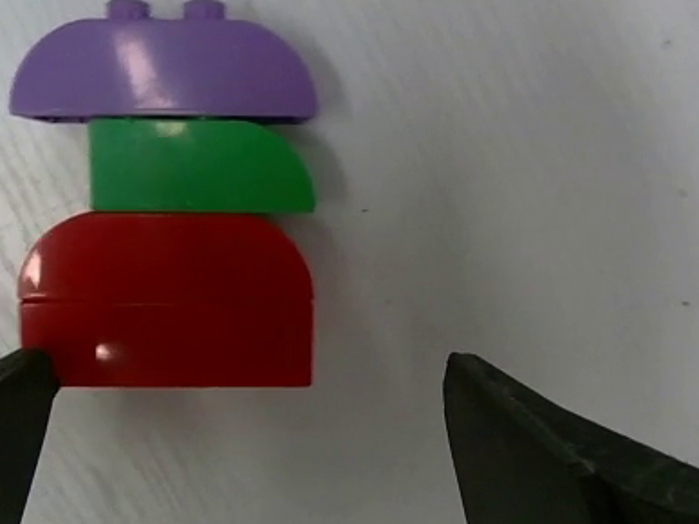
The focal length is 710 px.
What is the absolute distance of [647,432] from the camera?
208 mm

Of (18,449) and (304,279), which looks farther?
(304,279)

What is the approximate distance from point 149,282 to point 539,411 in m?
0.083

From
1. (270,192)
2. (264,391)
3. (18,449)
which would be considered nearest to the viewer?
(18,449)

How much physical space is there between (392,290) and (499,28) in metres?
0.071

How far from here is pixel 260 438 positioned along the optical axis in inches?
7.45

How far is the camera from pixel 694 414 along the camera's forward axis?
210 millimetres

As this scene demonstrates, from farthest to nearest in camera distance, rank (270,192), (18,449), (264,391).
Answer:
(264,391) > (270,192) > (18,449)

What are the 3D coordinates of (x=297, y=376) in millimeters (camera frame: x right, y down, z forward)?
(-12, 25, 156)

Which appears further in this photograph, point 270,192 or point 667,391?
point 667,391

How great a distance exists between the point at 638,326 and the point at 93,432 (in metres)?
0.151

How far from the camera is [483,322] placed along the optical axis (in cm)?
19.5

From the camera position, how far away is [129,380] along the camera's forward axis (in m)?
0.150

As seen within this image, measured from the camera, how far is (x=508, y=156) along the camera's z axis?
19.0cm

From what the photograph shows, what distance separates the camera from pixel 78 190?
17.3 cm

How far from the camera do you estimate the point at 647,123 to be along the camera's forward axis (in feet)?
0.641

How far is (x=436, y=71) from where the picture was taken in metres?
0.184

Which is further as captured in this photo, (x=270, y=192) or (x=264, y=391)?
(x=264, y=391)

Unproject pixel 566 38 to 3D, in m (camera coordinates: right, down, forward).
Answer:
(0.054, -0.056, 0.189)

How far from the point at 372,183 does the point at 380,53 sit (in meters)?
0.032

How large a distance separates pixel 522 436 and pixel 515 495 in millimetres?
10

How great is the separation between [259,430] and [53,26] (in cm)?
11.6

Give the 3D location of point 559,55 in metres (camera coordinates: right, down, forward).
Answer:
(0.053, -0.052, 0.189)
